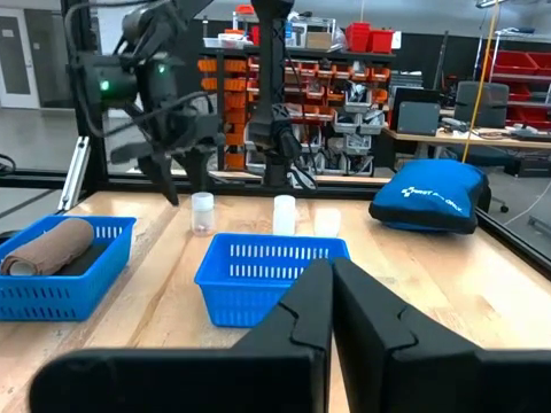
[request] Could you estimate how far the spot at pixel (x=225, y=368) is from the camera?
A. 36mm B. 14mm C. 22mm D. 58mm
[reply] A
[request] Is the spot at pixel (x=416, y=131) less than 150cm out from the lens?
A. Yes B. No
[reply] B
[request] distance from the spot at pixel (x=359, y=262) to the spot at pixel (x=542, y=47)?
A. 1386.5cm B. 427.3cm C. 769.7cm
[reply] B
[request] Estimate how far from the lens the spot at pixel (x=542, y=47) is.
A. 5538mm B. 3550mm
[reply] B
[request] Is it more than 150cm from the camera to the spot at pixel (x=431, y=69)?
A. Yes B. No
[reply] A
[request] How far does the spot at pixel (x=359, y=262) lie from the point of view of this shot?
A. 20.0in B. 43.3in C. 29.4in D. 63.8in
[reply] A
